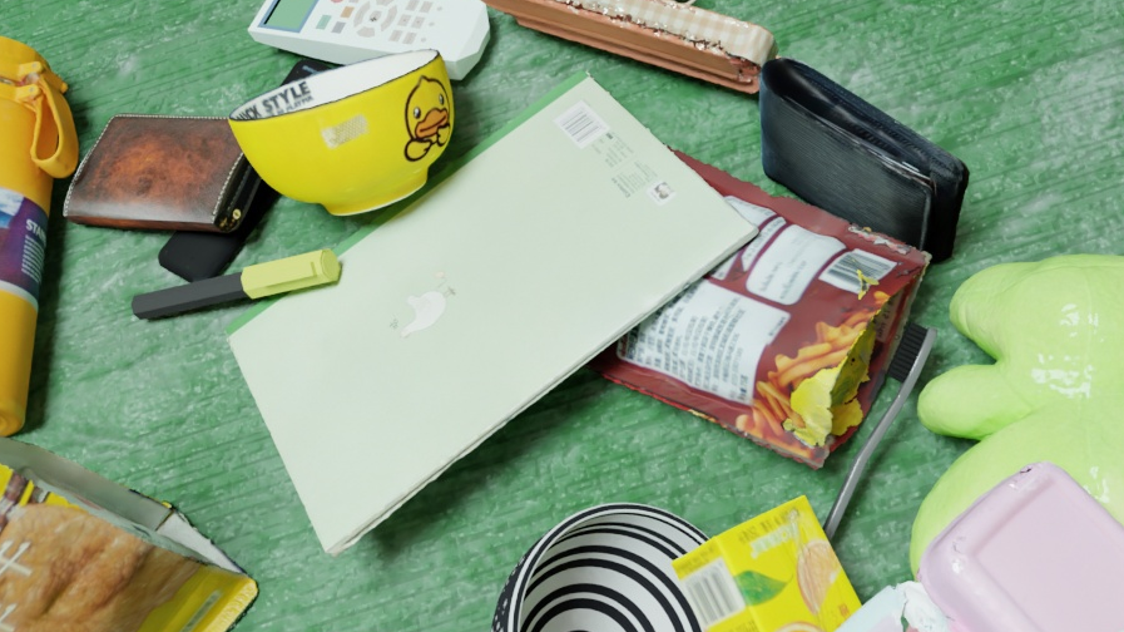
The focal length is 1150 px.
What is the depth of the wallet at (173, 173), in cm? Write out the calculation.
Opposite edges: (73, 175), (259, 182)
Actual size across the view ≈ 10.8 cm
Size in pixels = √((259 − 73)² + (182 − 175)²) = 186 px
Depth = focal length × actual size / size in pixels = 1150 × 10.8 / 186 = 66.8 cm
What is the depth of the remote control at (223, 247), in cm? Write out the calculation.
Opposite edges: (334, 65), (180, 277)
Actual size across the view ≈ 15.4 cm
Size in pixels = √((334 − 180)² + (277 − 65)²) = 262 px
Depth = focal length × actual size / size in pixels = 1150 × 15.4 / 262 = 67.6 cm
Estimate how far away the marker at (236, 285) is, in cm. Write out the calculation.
Opposite edges: (131, 307), (340, 264)
Actual size across the view ≈ 11.8 cm
Size in pixels = √((340 − 131)² + (307 − 264)²) = 213 px
Depth = focal length × actual size / size in pixels = 1150 × 11.8 / 213 = 63.7 cm
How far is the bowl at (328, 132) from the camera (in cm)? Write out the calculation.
Opposite edges: (247, 159), (454, 101)
Actual size across the view ≈ 11.8 cm
Size in pixels = √((454 − 247)² + (159 − 101)²) = 215 px
Depth = focal length × actual size / size in pixels = 1150 × 11.8 / 215 = 63.1 cm
